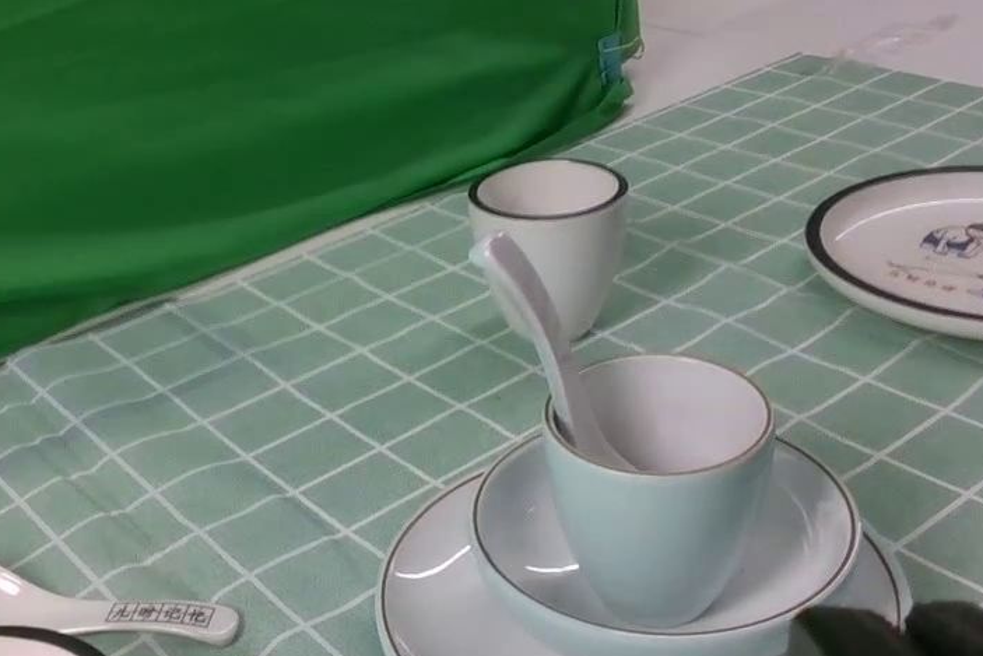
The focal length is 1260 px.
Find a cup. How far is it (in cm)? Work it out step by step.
Pixel: (659, 519)
Opposite edges: (551, 492), (765, 492)
Size in the image = 765 - 551 = 214 px
Physical size ~ 6.7 cm
Depth = focal length * physical size / size in the image = 1260 * 6.7 / 214 = 39.4 cm
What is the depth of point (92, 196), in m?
0.691
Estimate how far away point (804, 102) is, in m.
0.904
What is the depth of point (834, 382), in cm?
58.2
